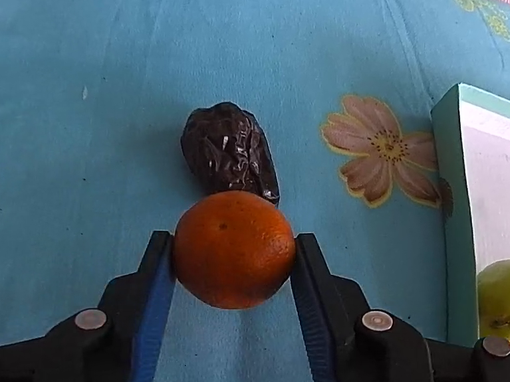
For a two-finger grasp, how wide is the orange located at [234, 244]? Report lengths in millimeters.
Approximately 34 mm
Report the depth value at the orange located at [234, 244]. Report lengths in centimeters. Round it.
Approximately 11 cm
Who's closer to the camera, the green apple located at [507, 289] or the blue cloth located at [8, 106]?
The green apple
